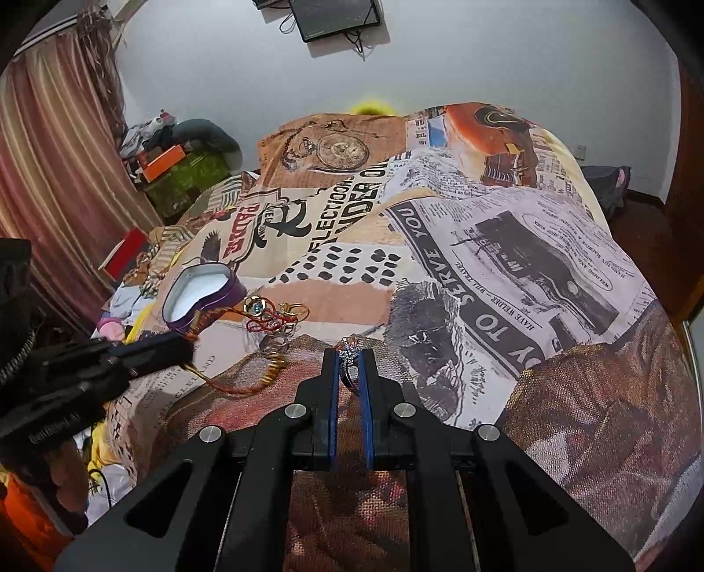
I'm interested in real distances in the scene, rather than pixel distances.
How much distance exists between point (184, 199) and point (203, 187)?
148mm

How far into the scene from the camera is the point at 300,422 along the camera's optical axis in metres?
0.073

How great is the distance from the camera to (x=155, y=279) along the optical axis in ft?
2.440

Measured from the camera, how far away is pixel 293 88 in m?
1.198

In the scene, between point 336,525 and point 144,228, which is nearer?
point 336,525

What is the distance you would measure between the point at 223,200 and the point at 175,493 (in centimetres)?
118.8

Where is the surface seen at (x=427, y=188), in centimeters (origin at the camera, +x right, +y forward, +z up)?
(9.9, 29.2, 12.0)

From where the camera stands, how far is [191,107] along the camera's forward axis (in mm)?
1344

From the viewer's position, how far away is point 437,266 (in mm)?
218

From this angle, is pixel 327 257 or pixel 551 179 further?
pixel 551 179

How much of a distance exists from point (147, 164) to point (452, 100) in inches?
70.04

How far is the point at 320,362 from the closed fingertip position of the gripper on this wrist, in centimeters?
4.4

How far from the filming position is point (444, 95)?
3.429 ft

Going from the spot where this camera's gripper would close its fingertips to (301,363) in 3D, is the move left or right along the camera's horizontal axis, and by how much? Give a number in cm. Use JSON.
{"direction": "left", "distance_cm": 2.8}

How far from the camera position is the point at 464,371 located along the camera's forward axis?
141 mm

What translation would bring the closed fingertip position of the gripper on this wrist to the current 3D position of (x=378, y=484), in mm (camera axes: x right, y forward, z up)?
(14, -35, -46)

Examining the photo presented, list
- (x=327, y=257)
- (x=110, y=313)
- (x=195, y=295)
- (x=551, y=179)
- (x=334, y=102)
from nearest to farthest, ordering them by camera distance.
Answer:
(x=327, y=257), (x=195, y=295), (x=551, y=179), (x=110, y=313), (x=334, y=102)

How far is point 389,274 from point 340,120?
658 mm

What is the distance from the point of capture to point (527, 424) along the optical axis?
0.104 m

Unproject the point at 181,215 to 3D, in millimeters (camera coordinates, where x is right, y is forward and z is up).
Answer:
(-1094, 1555, 513)

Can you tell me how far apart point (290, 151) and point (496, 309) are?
60.8 cm

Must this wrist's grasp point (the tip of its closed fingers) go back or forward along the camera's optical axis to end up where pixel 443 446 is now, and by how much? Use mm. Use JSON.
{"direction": "back", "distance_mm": 67}

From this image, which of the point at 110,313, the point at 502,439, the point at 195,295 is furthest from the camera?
the point at 110,313

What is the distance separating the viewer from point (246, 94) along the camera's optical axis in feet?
4.120

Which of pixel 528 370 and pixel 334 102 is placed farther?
pixel 334 102

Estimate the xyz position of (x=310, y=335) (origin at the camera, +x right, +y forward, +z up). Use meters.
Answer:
(-0.023, 0.190, -0.031)

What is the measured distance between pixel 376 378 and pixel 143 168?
189.0cm
